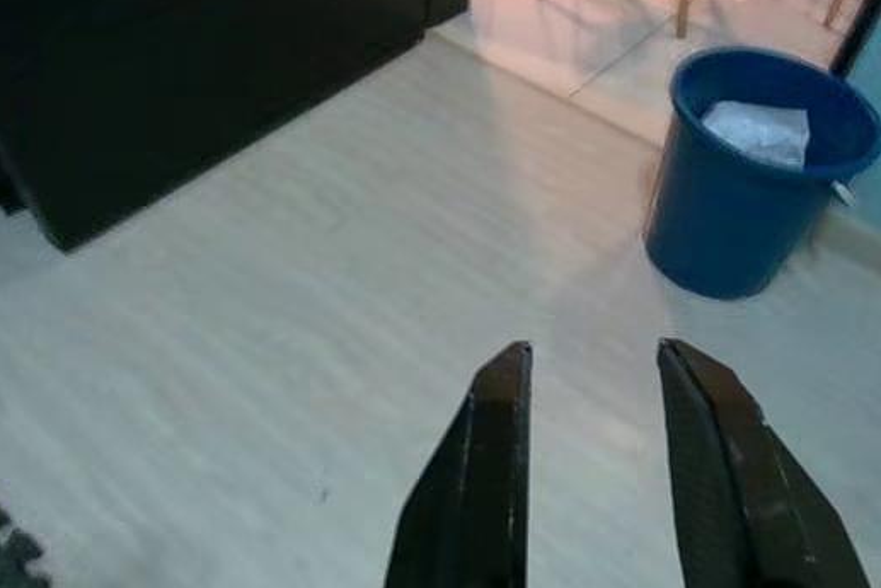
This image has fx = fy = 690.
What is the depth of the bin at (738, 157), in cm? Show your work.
Physical size ~ 35.6 cm
Opposite edges: (651, 258), (815, 68)
Size in pixels = sqrt((815 - 651)**2 + (258 - 68)**2) = 251 px
Depth = focal length * physical size / size in pixels = 690 * 35.6 / 251 = 97.9 cm
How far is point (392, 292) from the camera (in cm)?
98.4
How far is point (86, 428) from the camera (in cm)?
80.3
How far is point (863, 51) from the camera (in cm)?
94.7
